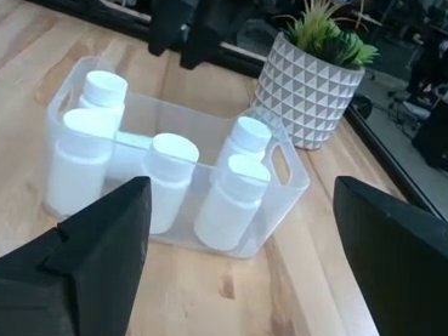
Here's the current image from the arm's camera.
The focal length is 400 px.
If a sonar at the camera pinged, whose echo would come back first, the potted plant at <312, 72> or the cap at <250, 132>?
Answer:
the cap
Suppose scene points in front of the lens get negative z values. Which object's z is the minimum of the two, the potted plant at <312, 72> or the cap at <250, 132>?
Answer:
the potted plant
